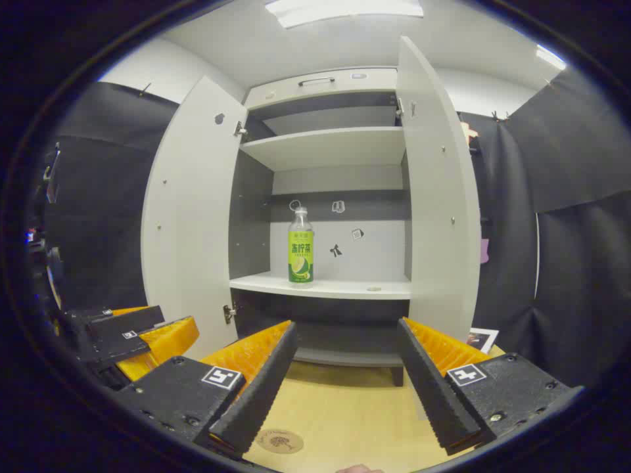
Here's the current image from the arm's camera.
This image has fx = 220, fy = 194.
- Which has the lower depth value, the bottle @ (300, 246) or the spot at pixel (414, 200)?
- The spot at pixel (414, 200)
- Which is closer: the spot at pixel (401, 196), the spot at pixel (237, 194)?
- The spot at pixel (237, 194)
- Camera-wise, the spot at pixel (257, 297) or the spot at pixel (316, 83), which is closer?
- The spot at pixel (316, 83)
- Let me know the depth of the spot at pixel (393, 90).
- Approximately 426 mm
